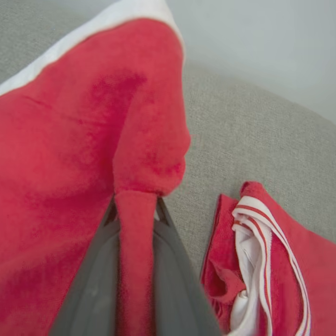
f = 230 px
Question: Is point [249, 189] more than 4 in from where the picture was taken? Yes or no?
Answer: yes

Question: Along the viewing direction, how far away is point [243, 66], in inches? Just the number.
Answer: 18.2

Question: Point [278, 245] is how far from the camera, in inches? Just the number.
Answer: 7.4

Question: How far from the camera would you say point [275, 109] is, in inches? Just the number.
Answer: 12.3

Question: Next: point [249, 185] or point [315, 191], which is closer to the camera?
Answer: point [249, 185]

